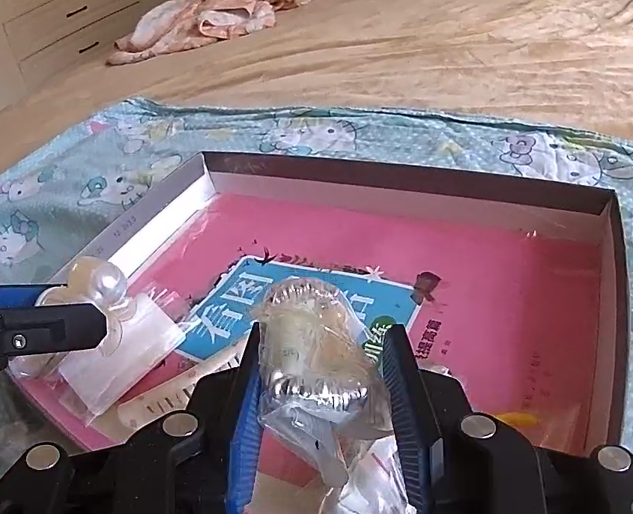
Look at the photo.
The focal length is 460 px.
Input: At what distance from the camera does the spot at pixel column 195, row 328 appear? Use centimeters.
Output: 25.4
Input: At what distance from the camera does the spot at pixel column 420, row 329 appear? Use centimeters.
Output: 22.2
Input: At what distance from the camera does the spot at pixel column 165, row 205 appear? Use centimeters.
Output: 33.2
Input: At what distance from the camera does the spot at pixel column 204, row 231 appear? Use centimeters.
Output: 33.1
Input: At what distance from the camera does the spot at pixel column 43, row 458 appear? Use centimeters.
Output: 6.6
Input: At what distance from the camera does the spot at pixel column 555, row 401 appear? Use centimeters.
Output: 17.5
